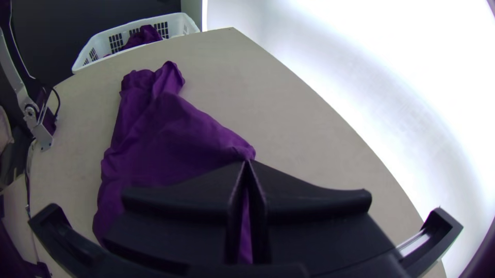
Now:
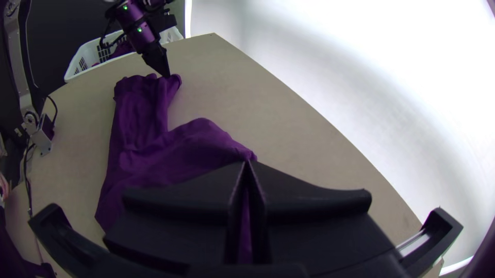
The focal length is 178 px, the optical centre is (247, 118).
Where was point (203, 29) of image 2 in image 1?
[221, 23]
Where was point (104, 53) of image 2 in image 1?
[117, 44]
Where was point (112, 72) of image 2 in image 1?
[121, 64]
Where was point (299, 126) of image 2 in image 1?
[322, 134]
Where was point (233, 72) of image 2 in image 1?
[251, 70]
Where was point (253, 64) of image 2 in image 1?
[273, 62]
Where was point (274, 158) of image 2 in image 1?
[294, 170]
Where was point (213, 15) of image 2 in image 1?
[231, 8]
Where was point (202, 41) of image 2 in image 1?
[219, 36]
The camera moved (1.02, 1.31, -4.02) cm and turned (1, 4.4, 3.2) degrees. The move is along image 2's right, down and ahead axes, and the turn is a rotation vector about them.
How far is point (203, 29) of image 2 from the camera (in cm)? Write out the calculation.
Match in image 1: (221, 23)
Lens distortion: too large to triangulate
Estimated depth ≈ 86.1 cm
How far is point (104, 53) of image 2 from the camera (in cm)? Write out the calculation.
Match in image 1: (117, 44)
Lens distortion: too large to triangulate
Estimated depth ≈ 70.7 cm
